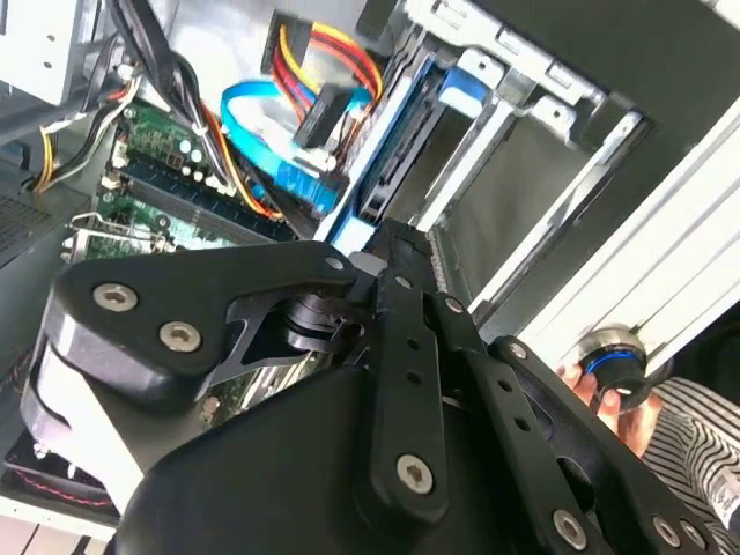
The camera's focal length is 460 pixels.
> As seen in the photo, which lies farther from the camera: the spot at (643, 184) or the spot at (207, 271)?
spot at (643, 184)
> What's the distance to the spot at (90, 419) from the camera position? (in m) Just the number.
0.066
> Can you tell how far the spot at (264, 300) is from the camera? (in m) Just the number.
0.094
